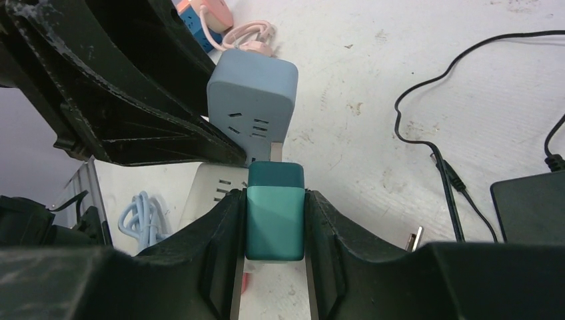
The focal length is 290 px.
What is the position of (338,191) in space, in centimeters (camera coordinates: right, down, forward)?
(5.2, 2.9, 26.3)

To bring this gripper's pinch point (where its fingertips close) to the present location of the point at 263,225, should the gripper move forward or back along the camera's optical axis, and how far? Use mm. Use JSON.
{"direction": "back", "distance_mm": 25}

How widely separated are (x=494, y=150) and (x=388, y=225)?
0.303 feet

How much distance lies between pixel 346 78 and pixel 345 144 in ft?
0.285

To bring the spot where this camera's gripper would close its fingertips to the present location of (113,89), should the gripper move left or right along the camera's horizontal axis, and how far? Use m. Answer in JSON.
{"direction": "left", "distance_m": 0.068}

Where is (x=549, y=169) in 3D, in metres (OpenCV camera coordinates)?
(0.172, 0.006, 0.183)

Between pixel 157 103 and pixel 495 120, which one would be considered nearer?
pixel 157 103

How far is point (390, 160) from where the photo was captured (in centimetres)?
24.8

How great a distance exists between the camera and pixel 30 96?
131mm

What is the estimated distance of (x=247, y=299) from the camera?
0.265 m

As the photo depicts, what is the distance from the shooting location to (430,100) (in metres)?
0.252

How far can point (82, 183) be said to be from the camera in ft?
2.042

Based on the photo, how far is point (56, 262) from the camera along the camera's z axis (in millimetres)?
32

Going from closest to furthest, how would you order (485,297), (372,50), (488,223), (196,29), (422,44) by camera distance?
(485,297) < (488,223) < (422,44) < (372,50) < (196,29)

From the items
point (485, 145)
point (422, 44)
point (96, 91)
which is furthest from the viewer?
point (422, 44)

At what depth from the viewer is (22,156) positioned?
23.67 inches

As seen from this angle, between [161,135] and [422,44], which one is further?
[422,44]

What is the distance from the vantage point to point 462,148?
219mm

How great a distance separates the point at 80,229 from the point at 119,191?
0.093m

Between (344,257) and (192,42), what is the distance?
149 mm

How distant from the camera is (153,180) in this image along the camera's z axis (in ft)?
1.516

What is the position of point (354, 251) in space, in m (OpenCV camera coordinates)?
(0.018, 0.022, 0.069)

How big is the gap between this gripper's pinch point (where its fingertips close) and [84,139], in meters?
0.107

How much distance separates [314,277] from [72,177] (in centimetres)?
75.3

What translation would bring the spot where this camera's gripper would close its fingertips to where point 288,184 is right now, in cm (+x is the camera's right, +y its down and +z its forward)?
(0.7, -0.7, -1.6)

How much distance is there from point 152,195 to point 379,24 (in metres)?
0.392
